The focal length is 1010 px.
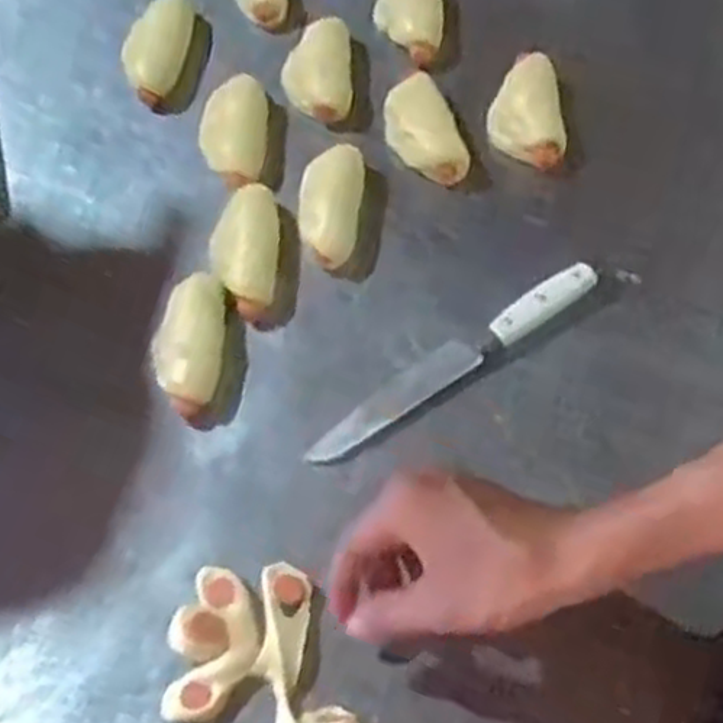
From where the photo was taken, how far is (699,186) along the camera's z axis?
68.1 cm

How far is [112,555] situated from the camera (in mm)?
593

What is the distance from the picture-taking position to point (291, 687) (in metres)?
0.538

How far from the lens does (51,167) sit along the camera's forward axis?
28.16 inches

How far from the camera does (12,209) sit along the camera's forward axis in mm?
703

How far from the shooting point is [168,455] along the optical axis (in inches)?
24.33

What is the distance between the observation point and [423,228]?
674mm

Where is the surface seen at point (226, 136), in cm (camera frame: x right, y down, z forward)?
(-9.0, -15.1, 69.0)

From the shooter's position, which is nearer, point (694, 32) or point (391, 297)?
point (391, 297)

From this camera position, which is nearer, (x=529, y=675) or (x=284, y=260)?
(x=529, y=675)

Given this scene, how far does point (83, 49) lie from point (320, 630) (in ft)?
1.519

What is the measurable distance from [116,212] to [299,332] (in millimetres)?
160

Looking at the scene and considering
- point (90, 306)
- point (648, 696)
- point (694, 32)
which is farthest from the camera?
point (694, 32)

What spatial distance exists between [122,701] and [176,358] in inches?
7.89

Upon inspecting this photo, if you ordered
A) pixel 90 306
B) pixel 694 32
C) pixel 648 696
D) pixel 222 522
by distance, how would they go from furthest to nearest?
1. pixel 694 32
2. pixel 90 306
3. pixel 222 522
4. pixel 648 696

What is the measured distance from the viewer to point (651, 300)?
64.1cm

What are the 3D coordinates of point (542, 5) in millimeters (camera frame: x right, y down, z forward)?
(138, -271, 770)

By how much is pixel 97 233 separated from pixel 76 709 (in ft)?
1.008

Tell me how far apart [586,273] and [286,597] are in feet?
0.873

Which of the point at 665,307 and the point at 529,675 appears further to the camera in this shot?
the point at 665,307

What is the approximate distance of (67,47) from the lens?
0.758 metres

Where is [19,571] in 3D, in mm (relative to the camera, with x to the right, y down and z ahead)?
(-199, 122, 596)

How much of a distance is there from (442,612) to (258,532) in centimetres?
15.9
